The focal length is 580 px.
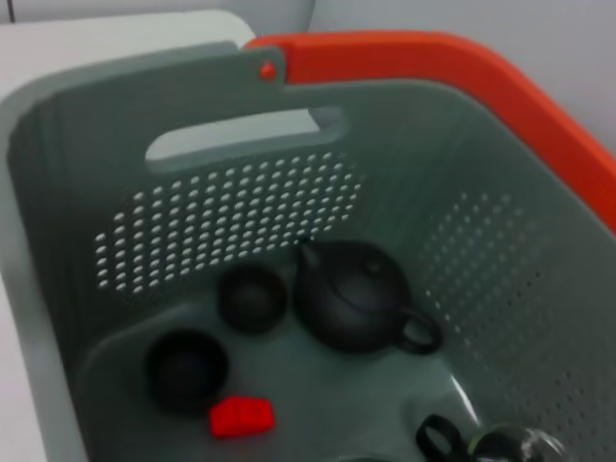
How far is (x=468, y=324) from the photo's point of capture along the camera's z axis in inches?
15.16

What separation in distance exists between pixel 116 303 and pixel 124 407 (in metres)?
0.06

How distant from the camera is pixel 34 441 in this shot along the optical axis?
1.069ft

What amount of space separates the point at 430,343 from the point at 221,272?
0.493 feet

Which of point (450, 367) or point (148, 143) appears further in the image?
point (450, 367)

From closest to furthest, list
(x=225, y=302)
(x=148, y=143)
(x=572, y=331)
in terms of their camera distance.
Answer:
(x=148, y=143) < (x=572, y=331) < (x=225, y=302)

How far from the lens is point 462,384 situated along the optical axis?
15.90 inches

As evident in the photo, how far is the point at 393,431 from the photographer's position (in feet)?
1.22

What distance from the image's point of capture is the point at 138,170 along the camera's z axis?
28.1 centimetres

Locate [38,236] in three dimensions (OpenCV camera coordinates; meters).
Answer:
(-0.115, 0.001, 0.245)

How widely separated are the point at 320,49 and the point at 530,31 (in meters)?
0.17

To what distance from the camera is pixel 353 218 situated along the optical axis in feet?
1.33

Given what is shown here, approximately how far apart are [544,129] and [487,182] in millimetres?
48

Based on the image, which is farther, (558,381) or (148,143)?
(558,381)

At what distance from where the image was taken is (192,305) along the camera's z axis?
1.277 ft

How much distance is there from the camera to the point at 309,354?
1.280ft

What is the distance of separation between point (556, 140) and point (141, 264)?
234mm

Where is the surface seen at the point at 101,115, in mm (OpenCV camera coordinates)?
(-85, -47, 235)

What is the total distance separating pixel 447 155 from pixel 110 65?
0.20m

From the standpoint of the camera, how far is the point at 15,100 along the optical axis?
20.9cm

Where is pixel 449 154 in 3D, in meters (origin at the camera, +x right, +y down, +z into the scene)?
(0.080, -0.046, 0.346)

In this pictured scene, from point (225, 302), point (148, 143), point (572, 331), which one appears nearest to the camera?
point (148, 143)
